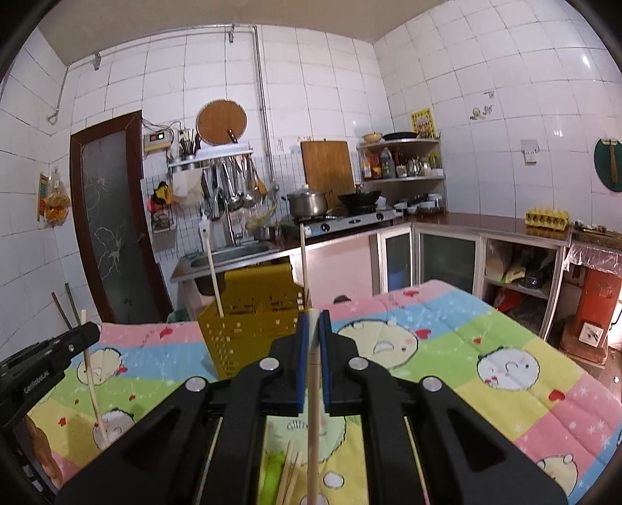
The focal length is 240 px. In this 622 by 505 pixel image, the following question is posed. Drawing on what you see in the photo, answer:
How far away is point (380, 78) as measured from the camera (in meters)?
1.963

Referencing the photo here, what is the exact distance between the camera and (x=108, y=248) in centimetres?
125.8

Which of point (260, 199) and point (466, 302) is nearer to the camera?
point (466, 302)

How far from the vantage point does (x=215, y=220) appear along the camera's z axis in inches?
59.49

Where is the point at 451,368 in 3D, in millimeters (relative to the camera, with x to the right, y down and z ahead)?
(196, 159, 266)

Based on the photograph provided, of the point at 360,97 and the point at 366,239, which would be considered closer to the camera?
the point at 366,239

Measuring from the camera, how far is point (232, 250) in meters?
1.423

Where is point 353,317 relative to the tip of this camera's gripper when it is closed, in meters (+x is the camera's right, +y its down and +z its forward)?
(0.083, 0.088, 0.330)

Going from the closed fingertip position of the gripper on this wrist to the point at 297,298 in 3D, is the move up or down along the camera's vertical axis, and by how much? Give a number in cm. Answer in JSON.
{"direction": "down", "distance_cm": 2.9}

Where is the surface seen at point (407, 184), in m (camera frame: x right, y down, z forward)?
(0.919, -0.678, 2.110)

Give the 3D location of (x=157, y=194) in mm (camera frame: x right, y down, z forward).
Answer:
(-923, -363, 1185)

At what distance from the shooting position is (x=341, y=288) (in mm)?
1473

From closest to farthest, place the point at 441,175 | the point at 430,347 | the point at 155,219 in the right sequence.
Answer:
the point at 430,347 → the point at 155,219 → the point at 441,175

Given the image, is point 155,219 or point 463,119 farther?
point 463,119

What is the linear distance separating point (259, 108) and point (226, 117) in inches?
10.86

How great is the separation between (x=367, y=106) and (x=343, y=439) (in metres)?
2.455

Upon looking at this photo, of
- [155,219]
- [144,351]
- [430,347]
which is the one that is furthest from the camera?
[155,219]

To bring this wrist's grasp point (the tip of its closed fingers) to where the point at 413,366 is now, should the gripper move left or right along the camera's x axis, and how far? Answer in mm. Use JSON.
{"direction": "right", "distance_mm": 147}

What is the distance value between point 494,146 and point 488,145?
0.050 metres

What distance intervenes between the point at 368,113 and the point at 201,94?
150.3 centimetres

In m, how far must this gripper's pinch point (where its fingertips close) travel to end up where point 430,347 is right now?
0.291

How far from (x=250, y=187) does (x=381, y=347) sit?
1467 millimetres

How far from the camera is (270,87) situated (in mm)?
1543

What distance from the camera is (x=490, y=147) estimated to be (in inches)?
50.62

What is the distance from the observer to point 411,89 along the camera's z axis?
5.700 ft

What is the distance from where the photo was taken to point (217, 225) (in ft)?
5.096

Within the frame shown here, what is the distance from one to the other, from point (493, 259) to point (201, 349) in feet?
4.773
